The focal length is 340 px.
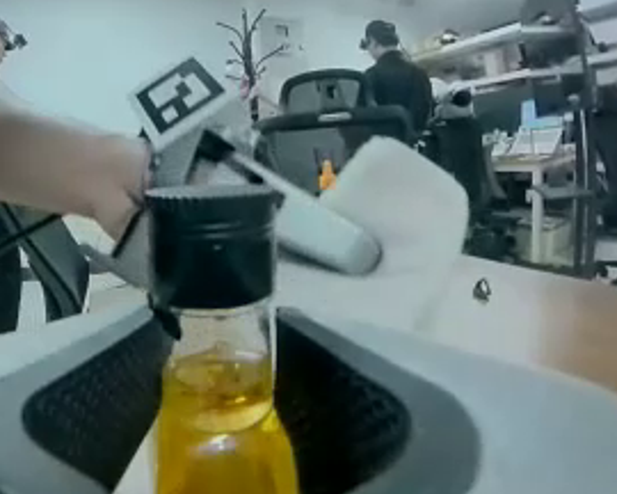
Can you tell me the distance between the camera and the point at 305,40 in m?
2.98

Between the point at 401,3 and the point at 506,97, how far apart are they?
1.99 meters

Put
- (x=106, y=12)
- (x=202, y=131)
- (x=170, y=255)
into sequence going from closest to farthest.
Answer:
(x=170, y=255) → (x=202, y=131) → (x=106, y=12)

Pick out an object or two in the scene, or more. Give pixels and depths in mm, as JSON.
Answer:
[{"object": "cloth", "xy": [419, 200], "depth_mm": 213}]

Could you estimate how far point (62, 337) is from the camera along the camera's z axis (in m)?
0.07

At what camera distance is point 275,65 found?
2841 millimetres

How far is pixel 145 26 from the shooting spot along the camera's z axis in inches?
88.84

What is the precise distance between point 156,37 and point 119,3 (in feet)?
1.48

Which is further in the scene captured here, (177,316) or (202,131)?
(202,131)

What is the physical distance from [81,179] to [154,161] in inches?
2.68

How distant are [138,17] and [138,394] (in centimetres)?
315.5

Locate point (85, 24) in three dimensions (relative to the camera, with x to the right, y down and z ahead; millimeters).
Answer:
(-1760, -1724, 1984)

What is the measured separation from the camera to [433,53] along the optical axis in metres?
3.52

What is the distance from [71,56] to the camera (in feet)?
6.57

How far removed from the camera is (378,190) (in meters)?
0.21

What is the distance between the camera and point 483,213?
2.47m

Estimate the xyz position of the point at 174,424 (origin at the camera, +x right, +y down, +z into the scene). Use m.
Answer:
(-0.038, 0.056, 0.102)

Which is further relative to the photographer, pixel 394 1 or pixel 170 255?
pixel 394 1
